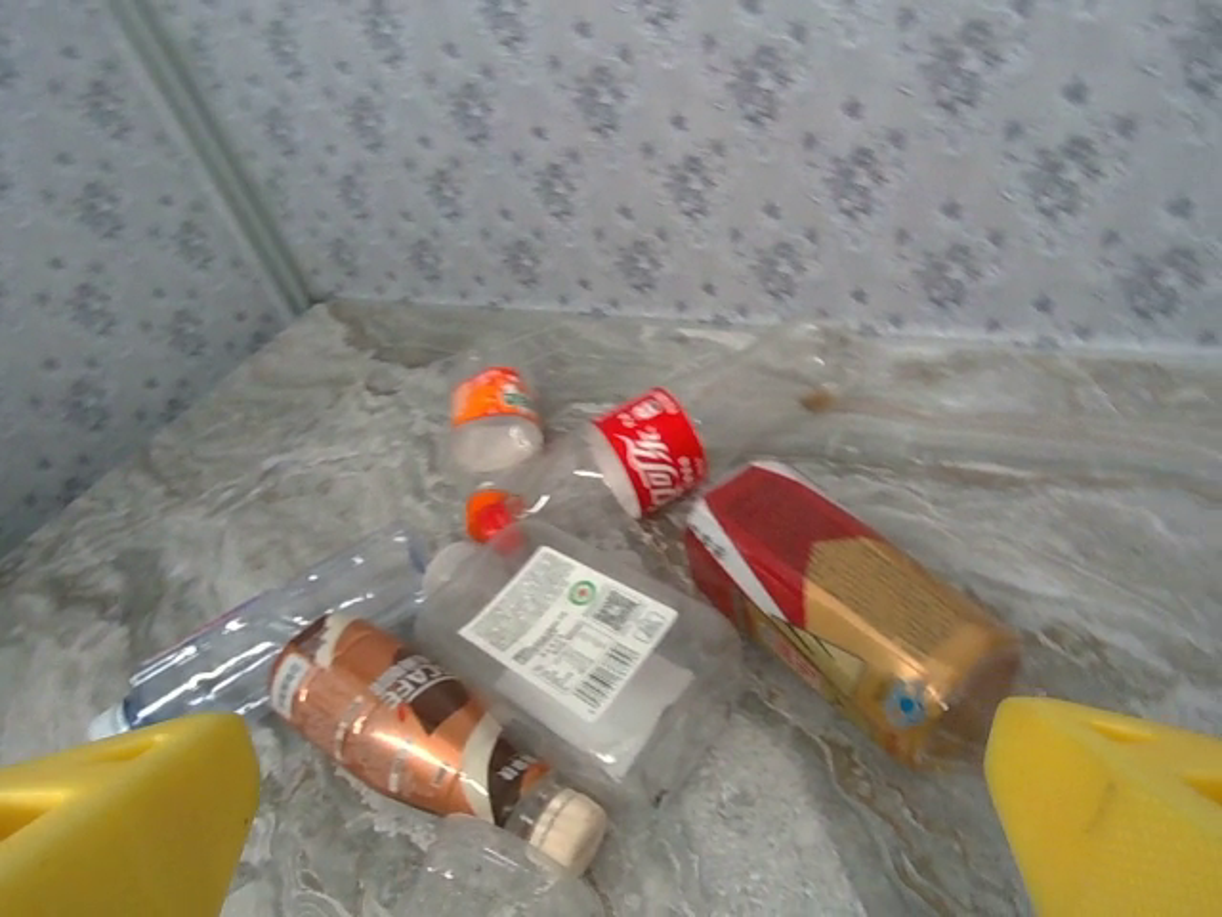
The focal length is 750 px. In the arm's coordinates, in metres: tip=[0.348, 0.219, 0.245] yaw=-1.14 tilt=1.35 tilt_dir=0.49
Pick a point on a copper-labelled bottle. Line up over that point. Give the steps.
Copper-labelled bottle: at (392, 717)
Where the gripper would land: below the image
Error right in the image ~ -0.137 m
Error up in the image ~ 0.125 m
Image right, in the arm's axes = (cos(yaw), sin(yaw)) = (cos(-1.14), sin(-1.14)) = (0.418, -0.909)
Image up, in the arm's axes = (-sin(yaw), cos(yaw)) = (0.909, 0.418)
Move = error right * image right + error up * image up = -0.137 * (0.418, -0.909) + 0.125 * (0.909, 0.418) = (0.056, 0.177) m
New position = tip + move = (0.348, 0.219) + (0.056, 0.177) = (0.404, 0.396) m
Length of the move = sqrt(0.056**2 + 0.177**2) = 0.186 m
Lined up already (within 0.02 m)? 0.186 >= 0.02, so no
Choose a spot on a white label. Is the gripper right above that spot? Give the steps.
White label: at (564, 640)
Where the gripper would land: below the image
Error right in the image ~ -0.065 m
Error up in the image ~ 0.154 m
Image right, in the arm's axes = (cos(yaw), sin(yaw)) = (cos(-1.14), sin(-1.14)) = (0.418, -0.909)
Image up, in the arm's axes = (-sin(yaw), cos(yaw)) = (0.909, 0.418)
Move = error right * image right + error up * image up = -0.065 * (0.418, -0.909) + 0.154 * (0.909, 0.418) = (0.113, 0.123) m
New position = tip + move = (0.348, 0.219) + (0.113, 0.123) = (0.461, 0.342) m
Length of the move = sqrt(0.113**2 + 0.123**2) = 0.167 m
Lined up (within 0.02 m)? 0.167 >= 0.02, so no
